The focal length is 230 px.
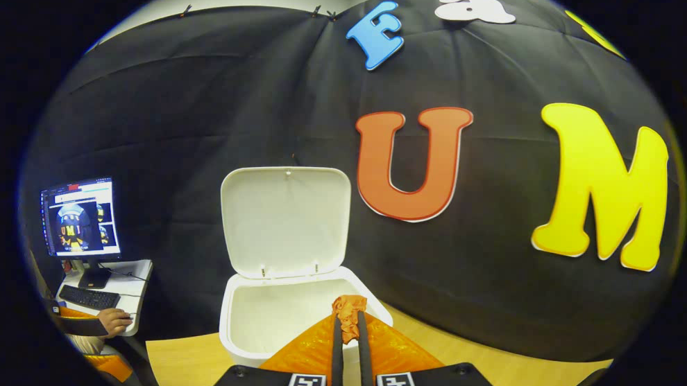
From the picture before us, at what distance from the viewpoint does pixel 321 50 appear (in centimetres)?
79.5

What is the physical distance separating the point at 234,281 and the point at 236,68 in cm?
92.4

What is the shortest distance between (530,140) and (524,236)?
20.6 centimetres

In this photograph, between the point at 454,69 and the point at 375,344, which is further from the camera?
the point at 454,69

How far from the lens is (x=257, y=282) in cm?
33.0

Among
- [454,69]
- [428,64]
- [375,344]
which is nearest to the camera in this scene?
[375,344]

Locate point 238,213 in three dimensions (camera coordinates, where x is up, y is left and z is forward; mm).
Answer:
(-32, 157, 306)

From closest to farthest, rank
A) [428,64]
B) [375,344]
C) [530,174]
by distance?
[375,344], [530,174], [428,64]

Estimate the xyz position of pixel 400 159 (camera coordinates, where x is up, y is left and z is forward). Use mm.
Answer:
(95, -136, 522)

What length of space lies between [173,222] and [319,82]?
908 mm

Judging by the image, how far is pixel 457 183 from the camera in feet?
1.36

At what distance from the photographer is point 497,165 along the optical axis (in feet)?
1.15

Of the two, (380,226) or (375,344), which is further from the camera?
(380,226)

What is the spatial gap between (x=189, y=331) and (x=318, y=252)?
1.04m

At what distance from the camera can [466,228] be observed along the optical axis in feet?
1.30

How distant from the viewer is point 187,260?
2.569 feet

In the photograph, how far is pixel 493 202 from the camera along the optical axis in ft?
1.17

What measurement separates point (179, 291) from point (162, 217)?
1.291 ft

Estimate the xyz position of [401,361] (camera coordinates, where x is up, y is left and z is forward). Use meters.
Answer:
(-0.083, -0.025, 0.068)

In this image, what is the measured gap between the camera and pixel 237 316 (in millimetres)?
259

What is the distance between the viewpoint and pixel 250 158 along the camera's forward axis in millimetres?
786

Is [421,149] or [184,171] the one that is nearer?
[421,149]

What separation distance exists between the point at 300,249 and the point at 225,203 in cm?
14.9
